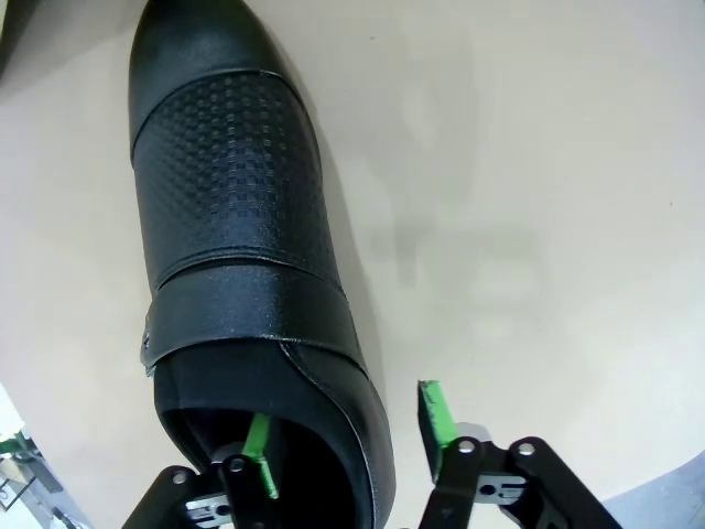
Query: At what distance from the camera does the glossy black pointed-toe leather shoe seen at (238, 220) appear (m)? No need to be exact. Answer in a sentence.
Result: Measured from the camera, the glossy black pointed-toe leather shoe seen at (238, 220) is 0.12m away.
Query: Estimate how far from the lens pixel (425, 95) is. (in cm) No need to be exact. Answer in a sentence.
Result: Seen from the camera, pixel (425, 95) lies at a depth of 17cm.
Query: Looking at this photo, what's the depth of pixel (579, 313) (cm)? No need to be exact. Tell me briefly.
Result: The camera sees pixel (579, 313) at a depth of 19cm.
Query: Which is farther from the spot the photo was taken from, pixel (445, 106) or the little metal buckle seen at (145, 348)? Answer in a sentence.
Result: Of pixel (445, 106) and the little metal buckle seen at (145, 348), the one with the larger depth is pixel (445, 106).
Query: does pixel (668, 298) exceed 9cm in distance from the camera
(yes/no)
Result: yes
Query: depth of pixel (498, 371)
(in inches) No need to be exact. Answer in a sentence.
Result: From where the picture was taken, pixel (498, 371) is about 8in away.
